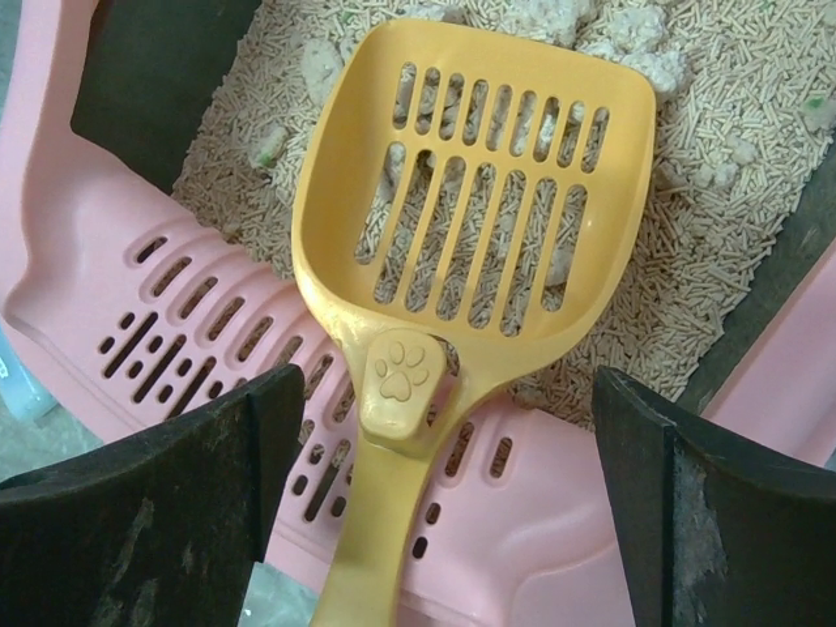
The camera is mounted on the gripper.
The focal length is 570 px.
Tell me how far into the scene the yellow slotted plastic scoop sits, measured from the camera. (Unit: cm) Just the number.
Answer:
19.3
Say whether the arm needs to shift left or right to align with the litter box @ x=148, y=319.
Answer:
left
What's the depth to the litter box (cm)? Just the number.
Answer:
17.9
